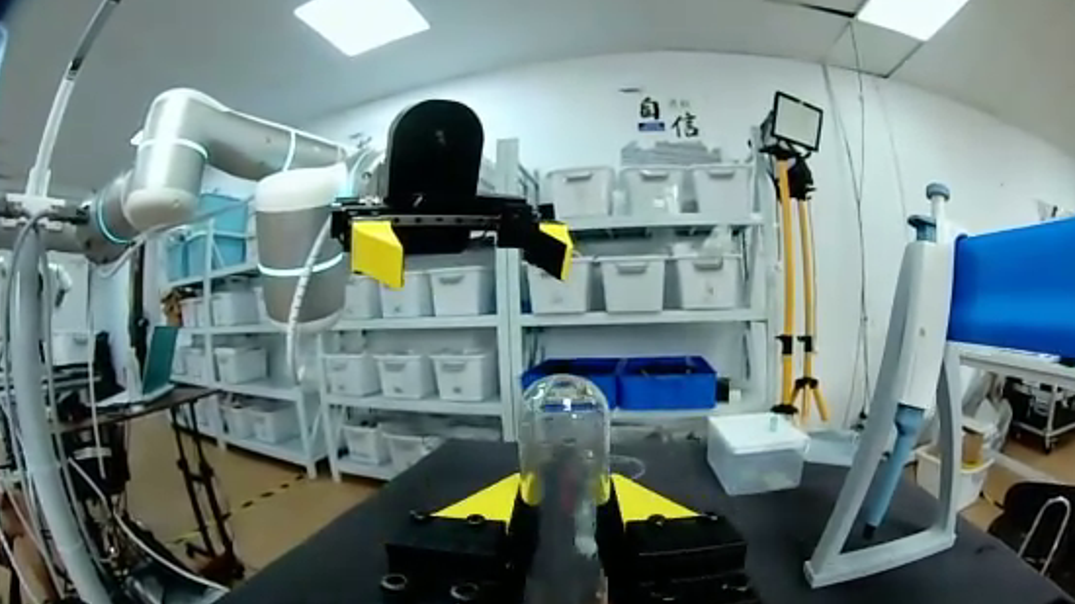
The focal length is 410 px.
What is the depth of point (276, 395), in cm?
215.2
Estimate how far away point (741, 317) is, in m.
1.65
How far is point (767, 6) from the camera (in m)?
1.56
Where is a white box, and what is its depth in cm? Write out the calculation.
Location: (632, 278)
Endpoints: (604, 284), (663, 284)
Size in the image = 663 − 604 = 59 px
True size ≈ 24.3 cm
Distance = focal length × true size / size in the image = 410 × 24.3 / 59 = 168.9 cm
